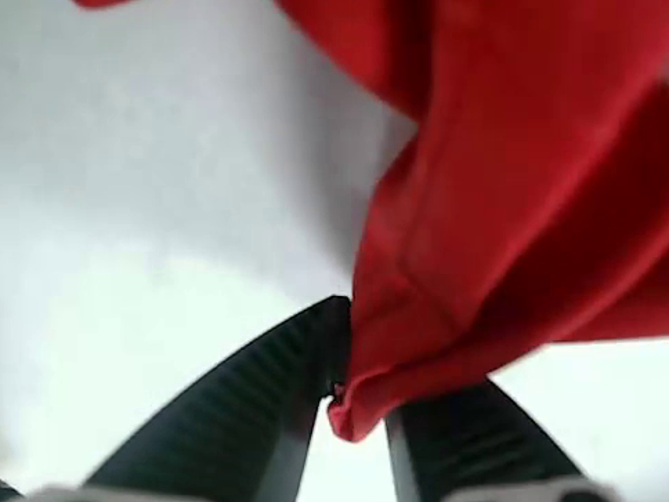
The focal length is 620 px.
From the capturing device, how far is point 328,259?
0.126m

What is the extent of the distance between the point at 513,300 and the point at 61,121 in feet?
0.309

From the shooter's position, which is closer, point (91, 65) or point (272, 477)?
point (272, 477)

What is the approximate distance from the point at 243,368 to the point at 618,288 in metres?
0.067

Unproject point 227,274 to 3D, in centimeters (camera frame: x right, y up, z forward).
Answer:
(-2.3, -0.5, 13.7)

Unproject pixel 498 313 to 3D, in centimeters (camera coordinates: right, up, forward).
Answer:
(3.0, -1.2, 11.4)

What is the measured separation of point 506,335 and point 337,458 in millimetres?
69

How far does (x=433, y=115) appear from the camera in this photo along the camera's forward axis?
9.9 centimetres

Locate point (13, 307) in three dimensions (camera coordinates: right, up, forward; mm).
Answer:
(-80, -14, 164)

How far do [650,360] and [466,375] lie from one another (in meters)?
0.039

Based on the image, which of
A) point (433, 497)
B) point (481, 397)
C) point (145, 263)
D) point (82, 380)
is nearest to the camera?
point (433, 497)

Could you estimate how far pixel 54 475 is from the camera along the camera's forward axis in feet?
0.669

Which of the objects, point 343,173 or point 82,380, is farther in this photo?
point 82,380

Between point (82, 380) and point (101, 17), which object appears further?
point (82, 380)

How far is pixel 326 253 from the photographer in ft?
0.411

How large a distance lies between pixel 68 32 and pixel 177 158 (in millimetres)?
28

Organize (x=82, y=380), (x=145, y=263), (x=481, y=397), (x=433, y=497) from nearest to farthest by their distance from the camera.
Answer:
(x=433, y=497)
(x=481, y=397)
(x=145, y=263)
(x=82, y=380)

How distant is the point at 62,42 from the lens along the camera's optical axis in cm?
11.7

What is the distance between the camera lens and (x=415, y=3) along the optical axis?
0.305 ft

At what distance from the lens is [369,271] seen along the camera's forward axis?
122mm

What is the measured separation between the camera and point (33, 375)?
177 millimetres

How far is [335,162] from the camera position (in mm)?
114
